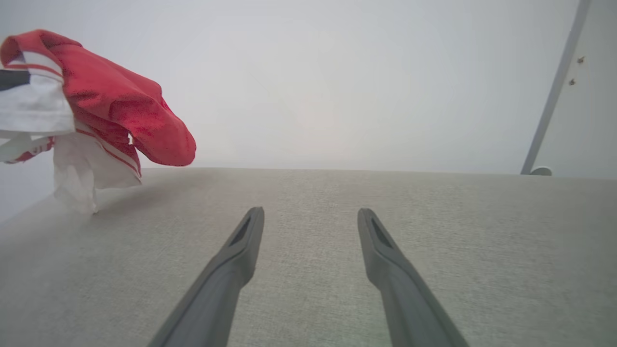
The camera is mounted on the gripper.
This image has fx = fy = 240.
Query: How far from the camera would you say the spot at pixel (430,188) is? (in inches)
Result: Depth: 11.5 in.
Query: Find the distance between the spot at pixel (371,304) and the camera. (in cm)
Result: The camera is 17.8 cm from the spot at pixel (371,304).
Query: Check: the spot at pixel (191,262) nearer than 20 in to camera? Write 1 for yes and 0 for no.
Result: 1
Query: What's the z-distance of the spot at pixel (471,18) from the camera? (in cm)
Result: Somewhere near 34.4 cm.
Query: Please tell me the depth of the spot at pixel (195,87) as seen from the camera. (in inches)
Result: I'd say 19.9 in.
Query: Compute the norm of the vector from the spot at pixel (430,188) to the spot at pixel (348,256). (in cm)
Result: 14.6 cm
